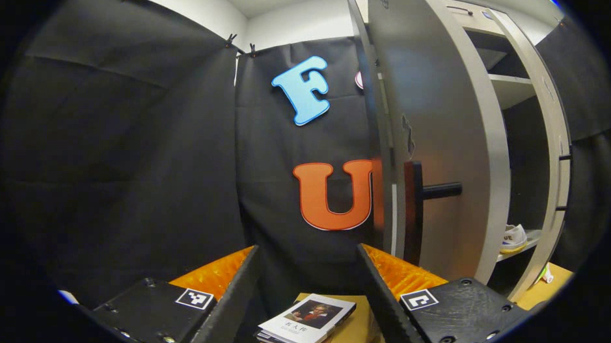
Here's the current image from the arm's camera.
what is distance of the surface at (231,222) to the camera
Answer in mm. 733mm
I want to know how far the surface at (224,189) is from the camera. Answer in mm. 726mm
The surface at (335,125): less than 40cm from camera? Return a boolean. False
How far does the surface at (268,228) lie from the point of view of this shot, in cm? 79.3cm
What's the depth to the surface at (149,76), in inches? 17.4in
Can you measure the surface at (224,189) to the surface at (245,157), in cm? 16.8cm
